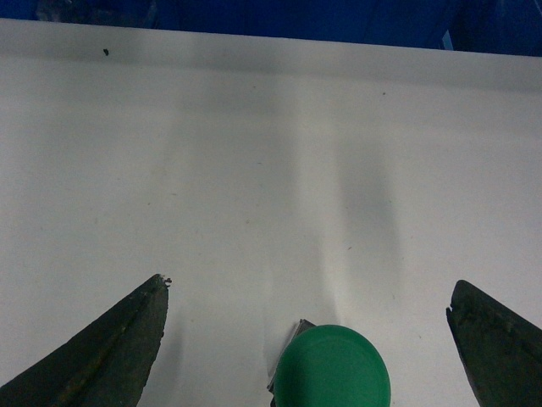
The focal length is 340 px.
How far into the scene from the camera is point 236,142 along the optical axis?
226 mm

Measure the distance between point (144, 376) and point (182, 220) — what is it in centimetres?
12.3

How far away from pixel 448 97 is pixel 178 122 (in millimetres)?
200

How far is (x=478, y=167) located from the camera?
234 mm

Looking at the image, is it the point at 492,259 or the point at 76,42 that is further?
the point at 76,42

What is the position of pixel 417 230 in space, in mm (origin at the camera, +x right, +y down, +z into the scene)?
(88, 12, 211)

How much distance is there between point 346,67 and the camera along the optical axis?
259 mm

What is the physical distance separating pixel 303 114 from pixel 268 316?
13.9 centimetres

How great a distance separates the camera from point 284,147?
227mm

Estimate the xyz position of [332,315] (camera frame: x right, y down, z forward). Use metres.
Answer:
(0.031, 0.057, 0.187)

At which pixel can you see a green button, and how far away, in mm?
(333,370), 102 mm

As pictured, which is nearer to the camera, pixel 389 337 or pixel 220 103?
pixel 389 337

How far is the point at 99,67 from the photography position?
0.794ft

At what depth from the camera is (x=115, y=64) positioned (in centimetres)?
24.4

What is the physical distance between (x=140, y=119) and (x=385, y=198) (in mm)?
170

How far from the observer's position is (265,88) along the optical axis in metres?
0.24

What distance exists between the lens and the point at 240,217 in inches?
8.12

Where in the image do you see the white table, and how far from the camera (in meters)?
(255, 170), 0.220 meters
